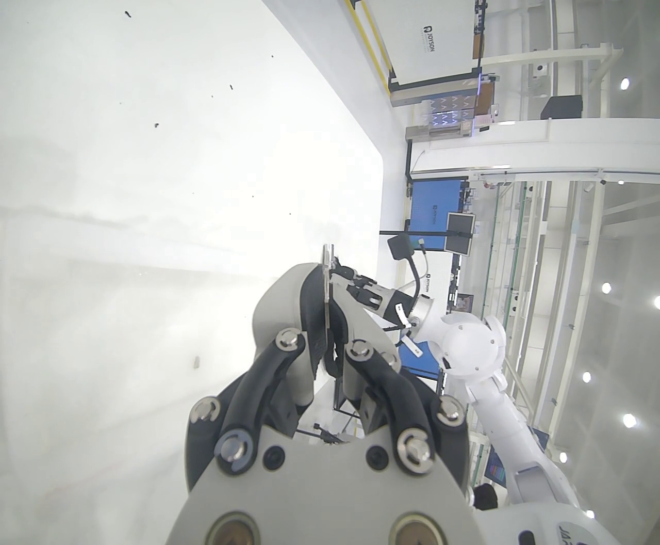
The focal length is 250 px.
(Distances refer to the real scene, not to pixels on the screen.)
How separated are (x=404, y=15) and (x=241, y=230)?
10.402 feet

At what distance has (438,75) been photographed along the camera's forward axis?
8.973 ft

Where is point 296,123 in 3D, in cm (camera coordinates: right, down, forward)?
(-4.3, -23.6, 35.8)

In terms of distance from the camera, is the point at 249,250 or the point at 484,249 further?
the point at 484,249

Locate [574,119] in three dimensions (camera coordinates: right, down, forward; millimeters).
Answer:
(3259, -2130, 2888)

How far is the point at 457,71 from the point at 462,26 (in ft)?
1.891

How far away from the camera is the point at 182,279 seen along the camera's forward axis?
21.8 centimetres

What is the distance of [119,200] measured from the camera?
171mm

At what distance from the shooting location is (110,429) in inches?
6.55

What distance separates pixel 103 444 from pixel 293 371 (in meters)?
0.184

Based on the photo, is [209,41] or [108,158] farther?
[209,41]

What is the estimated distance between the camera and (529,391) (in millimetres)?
4023

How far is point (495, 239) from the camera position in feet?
13.913

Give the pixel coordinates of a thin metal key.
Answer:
(329, 253)

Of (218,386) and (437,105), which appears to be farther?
(437,105)

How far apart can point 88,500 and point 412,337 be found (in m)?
0.391

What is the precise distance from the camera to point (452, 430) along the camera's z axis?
64 millimetres

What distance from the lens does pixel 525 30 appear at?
2.891 m
